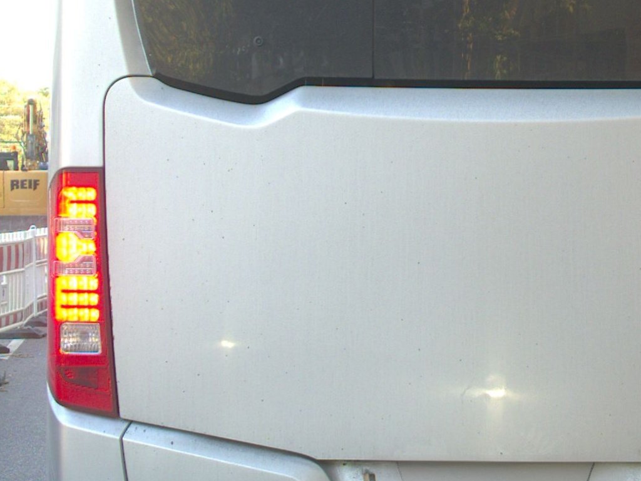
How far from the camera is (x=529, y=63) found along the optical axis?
19.2ft

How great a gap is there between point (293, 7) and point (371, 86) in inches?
11.8

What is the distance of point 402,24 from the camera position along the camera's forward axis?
5.85 metres

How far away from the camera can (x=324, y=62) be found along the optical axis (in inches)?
230

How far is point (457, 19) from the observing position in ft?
19.2

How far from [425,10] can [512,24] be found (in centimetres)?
24

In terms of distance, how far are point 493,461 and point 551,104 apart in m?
0.98

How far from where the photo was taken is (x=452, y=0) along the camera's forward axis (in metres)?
5.88

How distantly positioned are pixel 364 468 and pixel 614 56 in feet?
4.30

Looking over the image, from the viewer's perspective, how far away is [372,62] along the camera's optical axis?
586 cm

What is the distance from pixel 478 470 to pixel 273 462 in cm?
56

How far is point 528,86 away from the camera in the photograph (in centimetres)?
587

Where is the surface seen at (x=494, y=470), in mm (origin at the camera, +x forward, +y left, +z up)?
(5846, -475, -622)

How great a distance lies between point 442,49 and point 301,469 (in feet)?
3.95

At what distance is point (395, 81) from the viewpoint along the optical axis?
5850 millimetres

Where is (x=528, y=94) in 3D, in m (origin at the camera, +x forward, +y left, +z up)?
(5.82, -0.57, 0.39)

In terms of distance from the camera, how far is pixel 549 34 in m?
5.85

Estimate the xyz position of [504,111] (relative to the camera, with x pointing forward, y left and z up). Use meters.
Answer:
(5.85, -0.50, 0.35)
